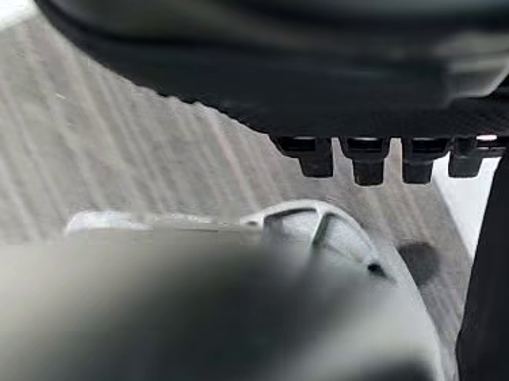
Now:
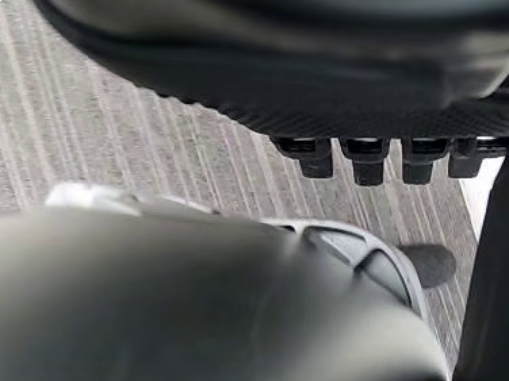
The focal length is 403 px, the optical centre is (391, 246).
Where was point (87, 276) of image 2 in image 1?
[138, 287]
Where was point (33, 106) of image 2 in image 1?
[1, 153]
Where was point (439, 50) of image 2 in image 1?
on the gripper
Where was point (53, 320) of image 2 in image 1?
[123, 322]
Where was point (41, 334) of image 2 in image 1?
[118, 332]
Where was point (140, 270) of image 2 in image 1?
[178, 278]
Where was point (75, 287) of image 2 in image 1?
[131, 296]
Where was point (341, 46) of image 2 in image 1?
on the gripper
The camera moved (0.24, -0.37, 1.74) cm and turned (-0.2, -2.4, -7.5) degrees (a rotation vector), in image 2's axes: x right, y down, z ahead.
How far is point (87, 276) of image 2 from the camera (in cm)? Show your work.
In image 1: (138, 287)
Lens distortion: small
With the camera's turn undone = (138, 287) rotated by (0.2, 2.4, 7.5) degrees = (158, 253)
Shift in x = 158 − 87 = 71 px
Pixels from centre = 158 − 391 = -233 px
Depth = (focal length × move right − pixels from centre × move ahead) ÷ shift = (403 × 0.24 − (-233) × 1.74) ÷ 71 = (96.72 − (-405.42)) ÷ 71 = 502.14 ÷ 71 = 7.1 cm
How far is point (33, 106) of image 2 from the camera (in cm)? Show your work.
In image 1: (1, 153)
Lens distortion: too large to triangulate
Depth by eye ≈ 52.7 cm
